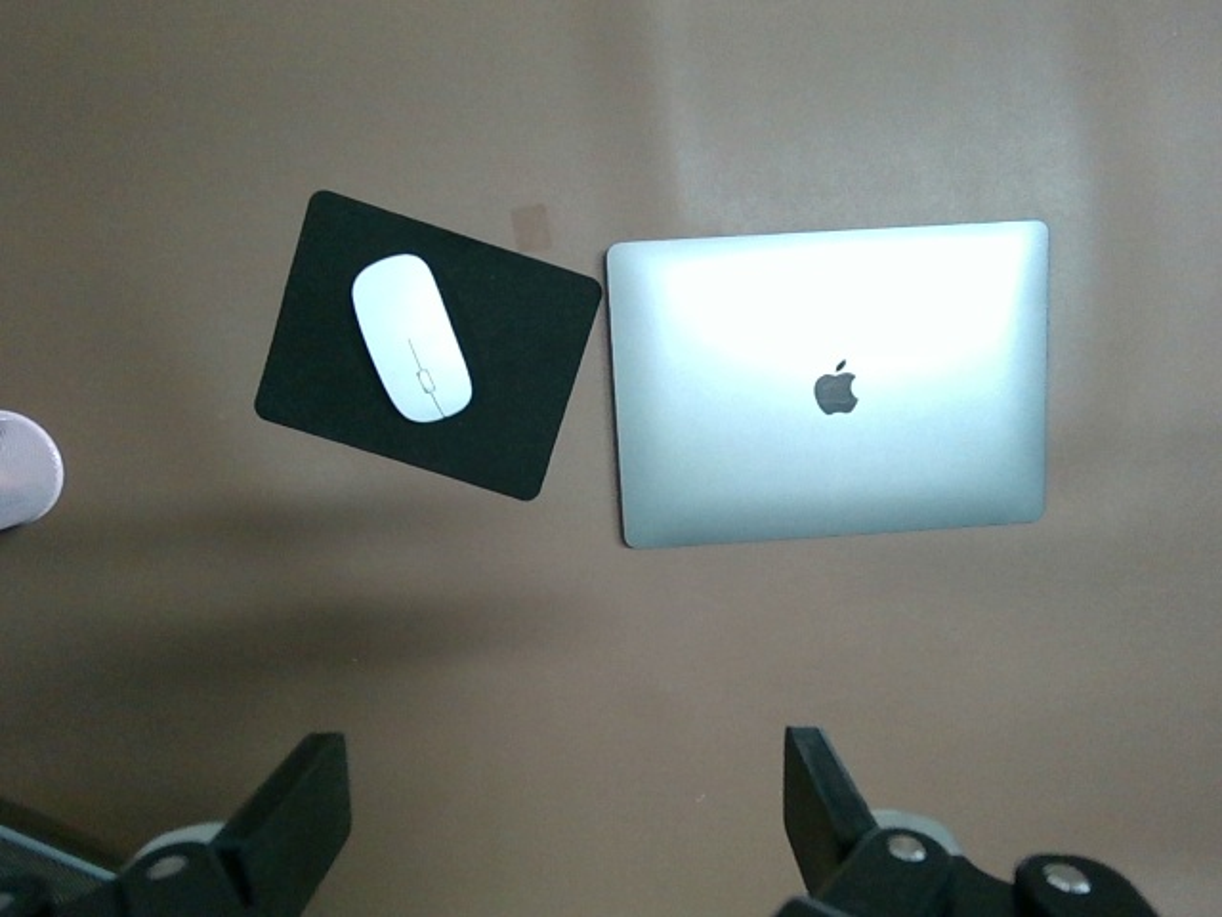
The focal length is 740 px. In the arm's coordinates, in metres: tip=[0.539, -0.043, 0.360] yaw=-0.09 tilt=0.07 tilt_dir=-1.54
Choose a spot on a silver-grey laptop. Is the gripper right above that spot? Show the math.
Silver-grey laptop: at (821, 383)
Spot straight below the gripper: (598, 476)
Error right in the image: about 0.156 m
Error up in the image: about 0.063 m
Image right, in the arm's axes = (cos(yaw), sin(yaw)) = (cos(-0.09), sin(-0.09)) = (0.996, -0.090)
Image up, in the arm's axes = (-sin(yaw), cos(yaw)) = (0.090, 0.996)
Move = error right * image right + error up * image up = 0.156 * (0.996, -0.090) + 0.063 * (0.090, 0.996) = (0.161, 0.049) m
Target = tip + move = (0.539, -0.043) + (0.161, 0.049) = (0.700, 0.006) m
Distance to move = sqrt(0.161^2 + 0.049^2) = 0.168 m
Lined up (within 0.02 m)? 0.168 >= 0.02, so no
